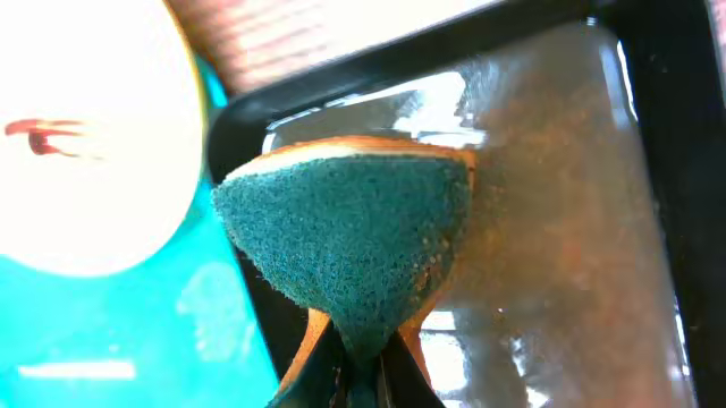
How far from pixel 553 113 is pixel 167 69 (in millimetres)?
176

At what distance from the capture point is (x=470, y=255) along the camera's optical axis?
179 mm

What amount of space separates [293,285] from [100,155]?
0.602 feet

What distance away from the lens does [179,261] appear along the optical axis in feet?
0.701

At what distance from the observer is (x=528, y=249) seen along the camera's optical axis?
0.173m

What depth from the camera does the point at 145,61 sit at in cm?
17.8

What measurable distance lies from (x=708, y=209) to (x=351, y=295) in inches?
5.63

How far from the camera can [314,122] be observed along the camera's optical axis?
0.182 m

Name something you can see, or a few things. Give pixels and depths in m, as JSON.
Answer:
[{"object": "sponge", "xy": [353, 227], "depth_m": 0.074}, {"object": "black tray", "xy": [681, 170], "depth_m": 0.142}]

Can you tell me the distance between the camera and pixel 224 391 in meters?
0.224

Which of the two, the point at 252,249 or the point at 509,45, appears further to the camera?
the point at 509,45

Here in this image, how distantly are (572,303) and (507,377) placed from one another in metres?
0.050

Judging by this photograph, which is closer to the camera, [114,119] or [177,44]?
[177,44]

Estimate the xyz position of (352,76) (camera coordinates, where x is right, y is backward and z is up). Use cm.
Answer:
(-0.3, -16.3, 5.6)

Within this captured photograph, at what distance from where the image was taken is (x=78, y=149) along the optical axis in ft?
0.669

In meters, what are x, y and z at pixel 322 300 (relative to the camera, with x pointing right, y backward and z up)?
(-0.008, -0.078, -0.021)

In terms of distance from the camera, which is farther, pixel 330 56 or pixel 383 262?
pixel 330 56

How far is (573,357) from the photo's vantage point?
177 mm
